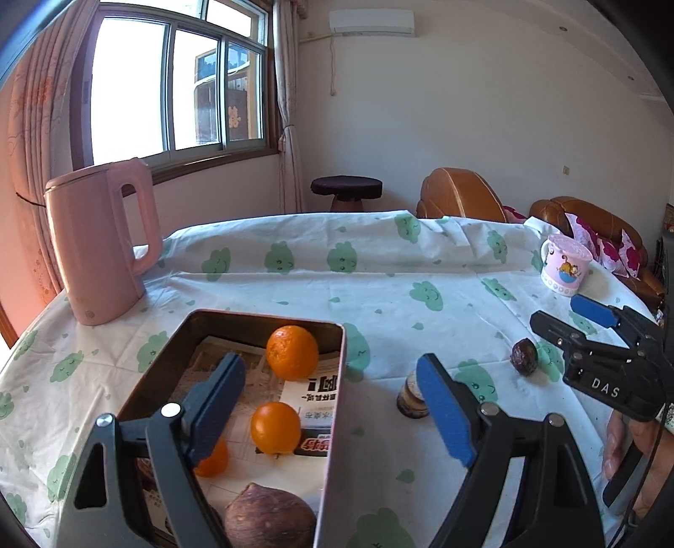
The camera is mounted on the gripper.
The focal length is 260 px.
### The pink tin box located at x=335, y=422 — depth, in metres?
The camera is 0.136 m from the pink tin box located at x=335, y=422.

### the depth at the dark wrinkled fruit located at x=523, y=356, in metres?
Roughly 0.195 m.

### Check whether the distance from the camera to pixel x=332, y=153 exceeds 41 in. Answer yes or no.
yes

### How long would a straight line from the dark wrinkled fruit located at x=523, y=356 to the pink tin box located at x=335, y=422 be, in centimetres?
19.7 cm

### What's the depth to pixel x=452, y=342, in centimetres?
That's 25.0 cm.

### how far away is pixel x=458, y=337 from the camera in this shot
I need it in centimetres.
I'd estimate 25.4 cm.

